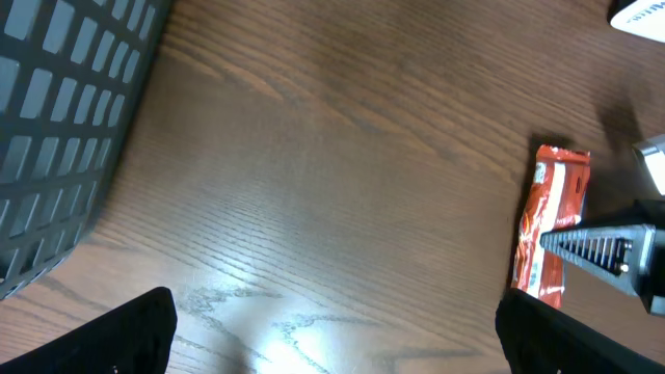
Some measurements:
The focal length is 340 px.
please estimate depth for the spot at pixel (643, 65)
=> approx. 34.9 cm
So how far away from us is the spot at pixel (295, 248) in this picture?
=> approx. 33.7 cm
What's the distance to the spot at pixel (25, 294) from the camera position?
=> approx. 32.0 cm
